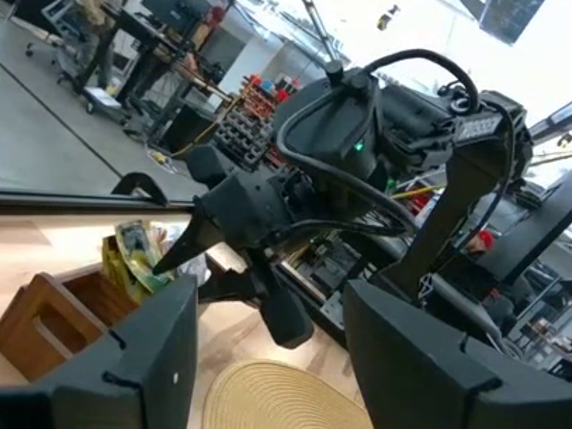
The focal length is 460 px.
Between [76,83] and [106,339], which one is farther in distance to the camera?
[76,83]

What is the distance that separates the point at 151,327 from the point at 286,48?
4.867m

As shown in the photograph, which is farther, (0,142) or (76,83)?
(76,83)

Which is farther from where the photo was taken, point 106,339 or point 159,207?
point 159,207

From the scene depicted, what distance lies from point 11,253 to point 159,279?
0.143m

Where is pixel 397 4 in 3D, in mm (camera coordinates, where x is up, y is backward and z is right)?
(1975, -4429, 1031)

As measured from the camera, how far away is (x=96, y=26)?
3.581m

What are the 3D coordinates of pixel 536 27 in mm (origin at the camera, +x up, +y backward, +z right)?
(1490, -3852, 1977)

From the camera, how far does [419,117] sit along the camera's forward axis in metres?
0.360

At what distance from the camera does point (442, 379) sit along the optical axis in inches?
2.69

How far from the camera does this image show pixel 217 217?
14.76 inches

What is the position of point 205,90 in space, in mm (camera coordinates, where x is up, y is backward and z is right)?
(1074, -3910, -704)

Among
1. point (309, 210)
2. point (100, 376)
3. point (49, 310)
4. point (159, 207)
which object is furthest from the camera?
point (159, 207)

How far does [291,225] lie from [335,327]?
442 mm

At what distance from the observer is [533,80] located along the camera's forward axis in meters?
4.183

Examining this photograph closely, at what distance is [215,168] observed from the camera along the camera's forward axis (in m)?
0.405

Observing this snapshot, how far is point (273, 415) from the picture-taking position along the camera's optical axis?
46.0 cm

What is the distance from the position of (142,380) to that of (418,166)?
1.137 feet

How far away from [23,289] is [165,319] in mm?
271

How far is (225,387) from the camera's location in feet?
1.476

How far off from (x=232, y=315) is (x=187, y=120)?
11.294 ft

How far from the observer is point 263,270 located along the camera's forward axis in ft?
1.334

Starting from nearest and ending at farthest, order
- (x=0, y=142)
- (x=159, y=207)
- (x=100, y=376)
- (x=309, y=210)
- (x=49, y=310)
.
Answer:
1. (x=100, y=376)
2. (x=49, y=310)
3. (x=309, y=210)
4. (x=159, y=207)
5. (x=0, y=142)
